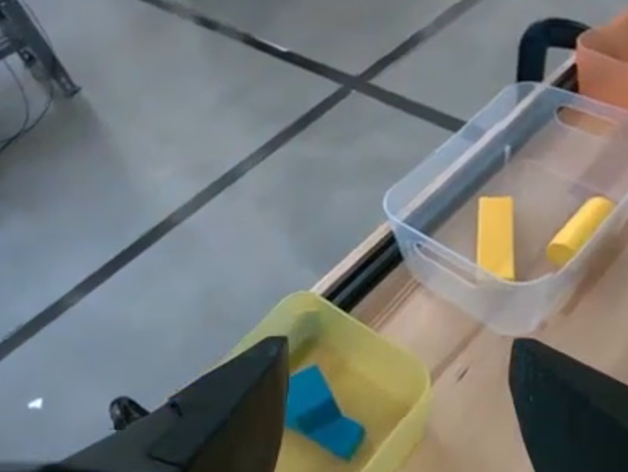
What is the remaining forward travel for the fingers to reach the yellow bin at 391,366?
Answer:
223 mm
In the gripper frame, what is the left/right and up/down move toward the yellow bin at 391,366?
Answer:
right by 9 mm / down by 129 mm
